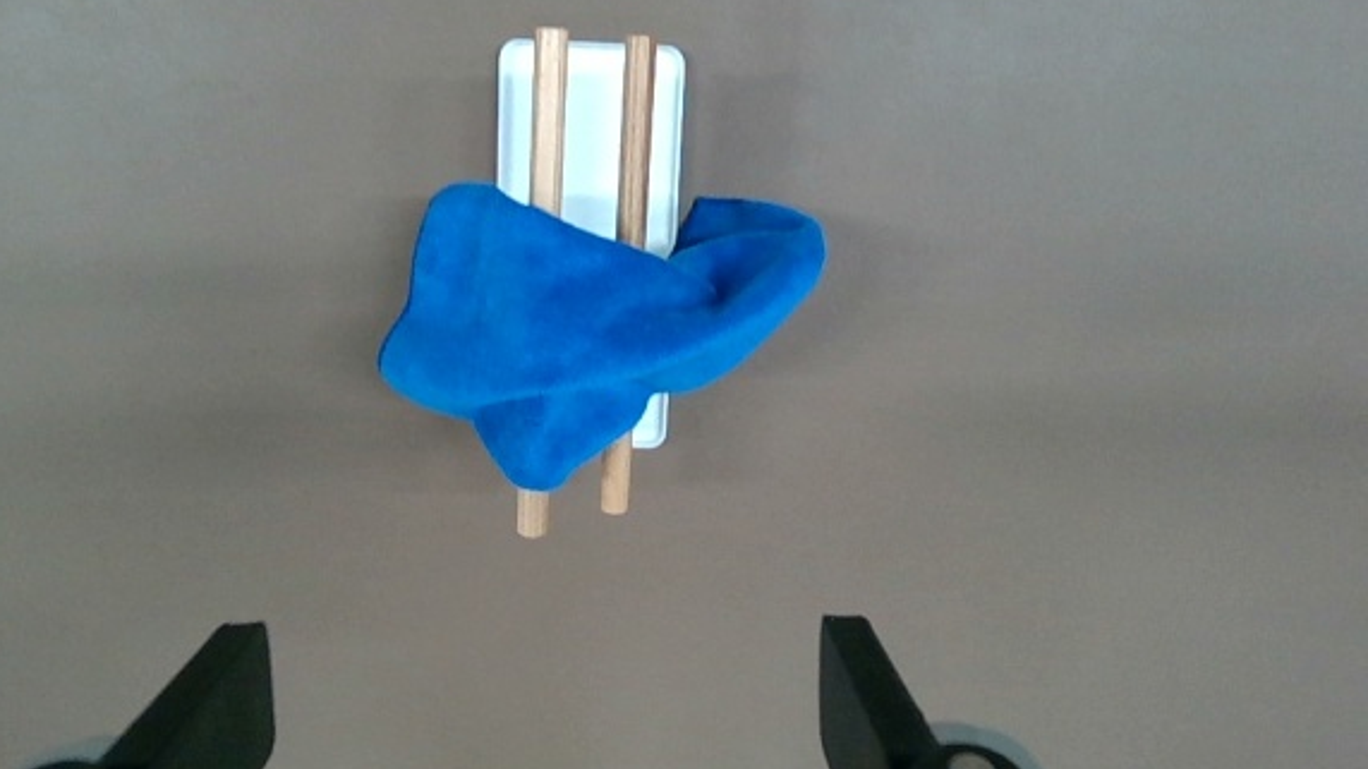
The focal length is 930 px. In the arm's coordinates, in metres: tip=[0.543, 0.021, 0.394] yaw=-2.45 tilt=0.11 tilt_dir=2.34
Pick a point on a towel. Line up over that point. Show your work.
Towel: pixel (540, 334)
Where the gripper would land: (580, 320)
Gap right in the picture ~ -0.019 m
Gap up in the picture ~ -0.005 m
Picture right, in the arm's axes = (cos(yaw), sin(yaw)) = (cos(-2.45), sin(-2.45)) = (-0.770, -0.638)
Picture up, in the arm's axes = (-sin(yaw), cos(yaw)) = (0.638, -0.770)
Move = gap right * picture right + gap up * picture up = -0.019 * (-0.770, -0.638) + (-0.005) * (0.638, -0.770) = (0.011, 0.016) m
Target = tip + move = (0.543, 0.021) + (0.011, 0.016) = (0.554, 0.037) m
Distance to move = sqrt(0.011**2 + 0.016**2) = 0.019 m
Lined up before moving (within 0.02 m)? 0.019 < 0.02, so yes
